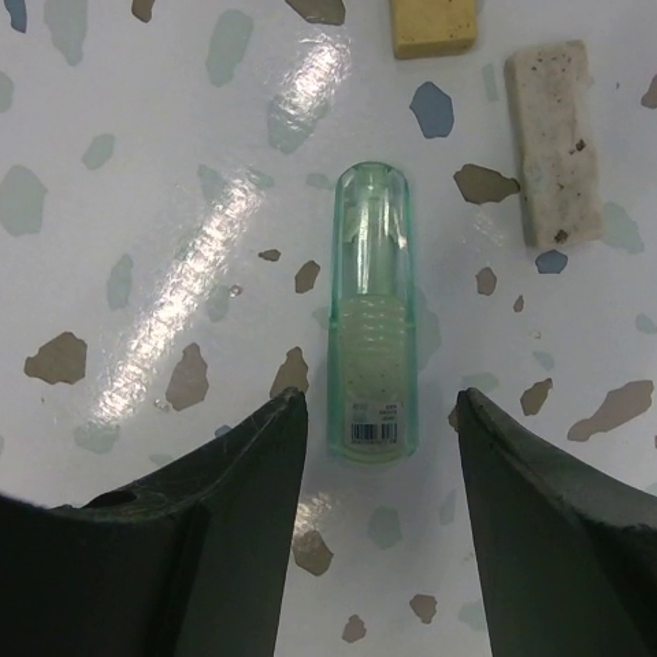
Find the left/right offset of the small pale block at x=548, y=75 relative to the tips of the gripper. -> Just about 0.046 m to the right.
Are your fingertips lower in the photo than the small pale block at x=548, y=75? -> Yes.
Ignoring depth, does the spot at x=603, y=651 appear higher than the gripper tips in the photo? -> No.
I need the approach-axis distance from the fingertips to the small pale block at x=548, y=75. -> Close to 0.065 m.
